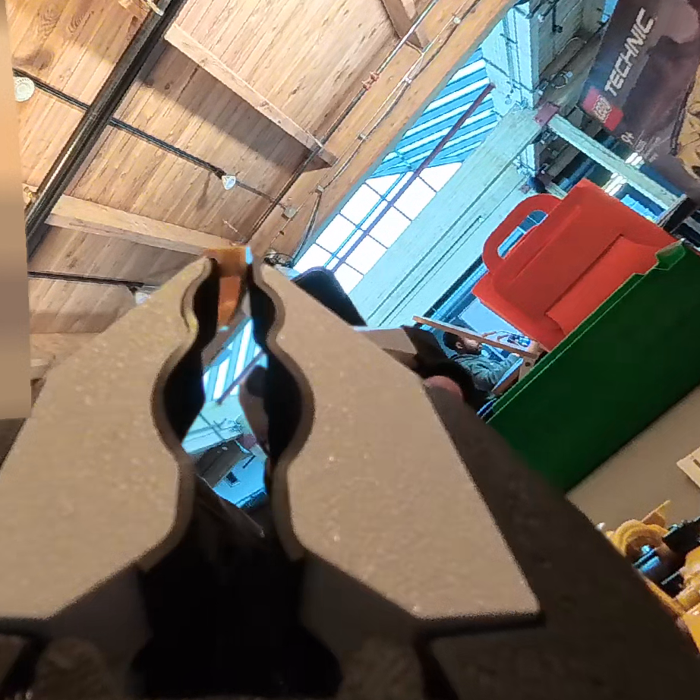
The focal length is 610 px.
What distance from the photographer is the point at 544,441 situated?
68.2 cm

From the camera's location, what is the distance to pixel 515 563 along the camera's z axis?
7.4cm

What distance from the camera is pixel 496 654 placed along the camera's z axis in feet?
0.213

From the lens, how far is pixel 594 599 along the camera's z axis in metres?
0.072

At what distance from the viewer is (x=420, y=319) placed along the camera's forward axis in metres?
1.921

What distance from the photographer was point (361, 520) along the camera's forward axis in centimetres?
7.6

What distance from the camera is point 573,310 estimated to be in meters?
1.204

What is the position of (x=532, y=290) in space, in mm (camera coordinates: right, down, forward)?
(321, -116, 1220)

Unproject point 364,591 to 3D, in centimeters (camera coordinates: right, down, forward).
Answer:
(0.1, 2.6, 6.8)

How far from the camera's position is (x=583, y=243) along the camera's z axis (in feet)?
3.945

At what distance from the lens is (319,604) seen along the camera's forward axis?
2.84 inches
